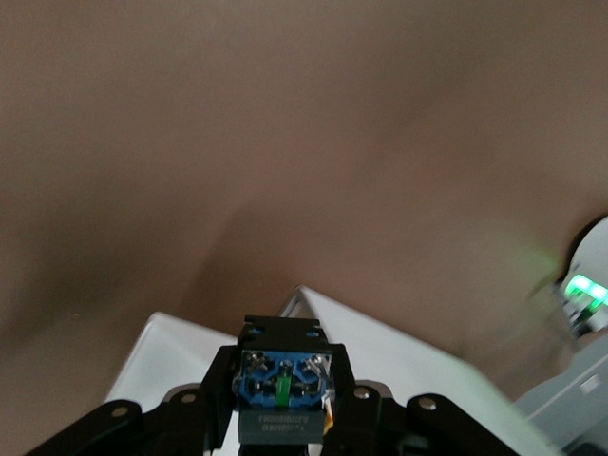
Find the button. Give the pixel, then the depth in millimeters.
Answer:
[283, 375], 129 millimeters

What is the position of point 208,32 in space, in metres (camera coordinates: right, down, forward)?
(-0.091, -0.182, 0.338)

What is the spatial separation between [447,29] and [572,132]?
24.3cm

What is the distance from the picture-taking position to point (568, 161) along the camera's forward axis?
20.08 inches

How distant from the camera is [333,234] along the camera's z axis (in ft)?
1.478

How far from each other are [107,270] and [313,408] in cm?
33.8

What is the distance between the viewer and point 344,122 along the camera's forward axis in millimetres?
403

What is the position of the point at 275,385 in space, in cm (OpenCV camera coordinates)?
(-1.1, 5.5, 13.0)

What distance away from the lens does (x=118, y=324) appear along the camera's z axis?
1.376ft

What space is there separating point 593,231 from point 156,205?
0.622m

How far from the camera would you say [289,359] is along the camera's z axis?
13.0cm

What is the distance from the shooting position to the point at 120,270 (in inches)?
15.61

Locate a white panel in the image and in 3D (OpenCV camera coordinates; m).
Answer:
[409,356], at (0.136, 0.167, 0.482)

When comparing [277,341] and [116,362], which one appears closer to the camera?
[277,341]

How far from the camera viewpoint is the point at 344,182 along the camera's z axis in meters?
0.429

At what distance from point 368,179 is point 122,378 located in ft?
1.040

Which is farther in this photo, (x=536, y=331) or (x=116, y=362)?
(x=536, y=331)

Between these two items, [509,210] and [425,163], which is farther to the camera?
[509,210]

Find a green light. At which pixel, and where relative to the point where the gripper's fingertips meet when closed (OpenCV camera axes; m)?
(585,291), offset (0.449, 0.037, 0.408)

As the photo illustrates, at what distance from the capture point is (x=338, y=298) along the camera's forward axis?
48.8 cm
